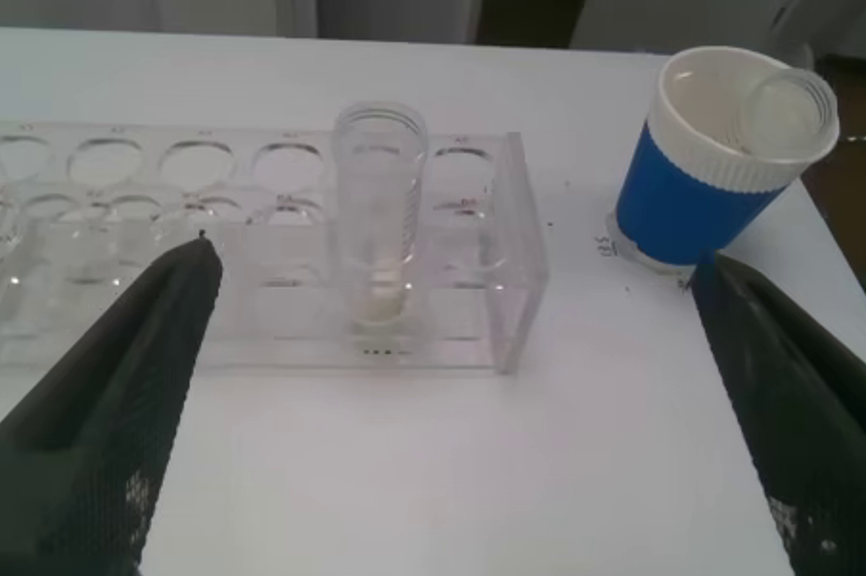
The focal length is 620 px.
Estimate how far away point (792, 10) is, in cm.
126.2
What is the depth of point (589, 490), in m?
0.255
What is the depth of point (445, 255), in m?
0.254
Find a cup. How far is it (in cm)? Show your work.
Pixel: (742, 115)
Endpoints: (693, 265), (766, 55)
Size in pixels = sqrt((766 - 693)**2 + (265 - 55)**2) = 222 px
True size ~ 10.1 cm
Depth = focal length * true size / size in pixels = 620 * 10.1 / 222 = 28.2 cm
